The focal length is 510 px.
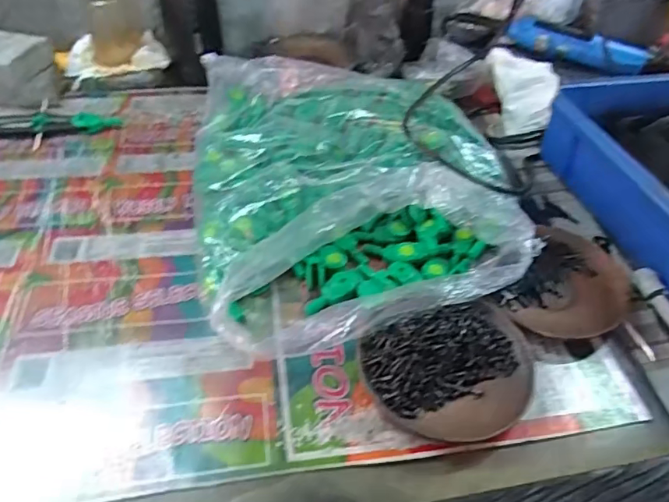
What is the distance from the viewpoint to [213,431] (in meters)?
0.31

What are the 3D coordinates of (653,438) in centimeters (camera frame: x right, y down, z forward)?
(20.3, 11.9, 31.8)

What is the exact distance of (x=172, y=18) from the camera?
0.58 meters

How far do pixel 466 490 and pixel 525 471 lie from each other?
0.04 metres

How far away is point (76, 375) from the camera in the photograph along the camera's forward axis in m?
0.34

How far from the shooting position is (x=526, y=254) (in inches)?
15.05

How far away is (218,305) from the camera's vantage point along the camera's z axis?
35.6 cm

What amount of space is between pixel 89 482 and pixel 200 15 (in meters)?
0.49

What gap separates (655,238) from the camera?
405mm

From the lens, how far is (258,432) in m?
0.31

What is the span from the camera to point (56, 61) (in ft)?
1.94

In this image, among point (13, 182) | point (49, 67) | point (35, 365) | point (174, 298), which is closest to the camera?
point (35, 365)

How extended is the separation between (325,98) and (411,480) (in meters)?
0.36

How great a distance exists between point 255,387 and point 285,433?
1.51 inches

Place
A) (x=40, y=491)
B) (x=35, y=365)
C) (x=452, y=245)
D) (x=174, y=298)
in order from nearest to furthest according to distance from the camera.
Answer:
(x=40, y=491), (x=35, y=365), (x=174, y=298), (x=452, y=245)

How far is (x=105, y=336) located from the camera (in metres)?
0.36

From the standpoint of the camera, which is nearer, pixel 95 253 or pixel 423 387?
pixel 423 387

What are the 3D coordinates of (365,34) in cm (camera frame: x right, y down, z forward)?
(4.1, -28.2, 66.0)

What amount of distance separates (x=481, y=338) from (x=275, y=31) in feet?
1.69

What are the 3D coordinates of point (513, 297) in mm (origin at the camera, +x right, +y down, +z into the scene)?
(138, 36, 387)

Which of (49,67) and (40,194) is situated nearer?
(40,194)

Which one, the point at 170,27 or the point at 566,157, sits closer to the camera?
the point at 566,157

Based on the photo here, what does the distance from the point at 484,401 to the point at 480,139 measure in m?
0.26
